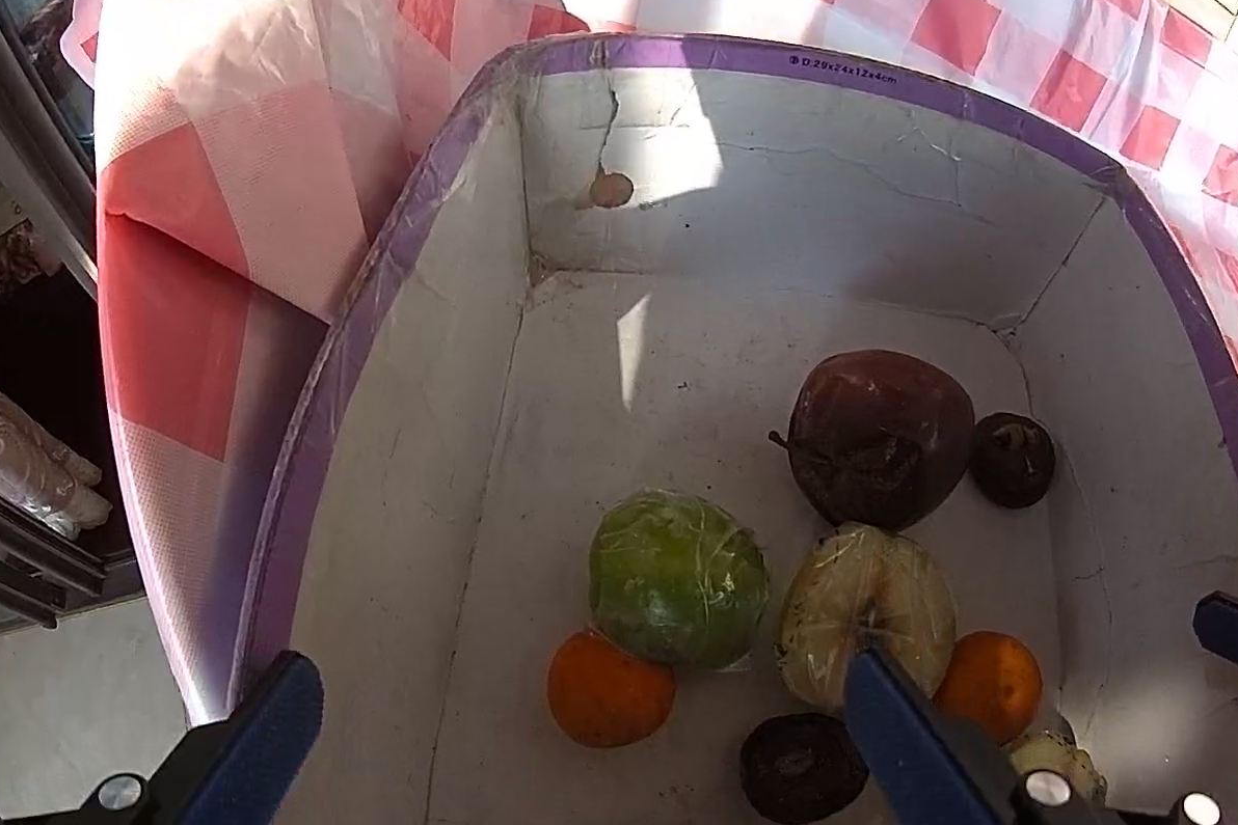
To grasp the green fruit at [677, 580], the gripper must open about 0.05 m.
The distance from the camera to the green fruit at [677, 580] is 0.18 m.
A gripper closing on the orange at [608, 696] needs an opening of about 0.04 m.
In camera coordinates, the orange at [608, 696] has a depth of 0.18 m.
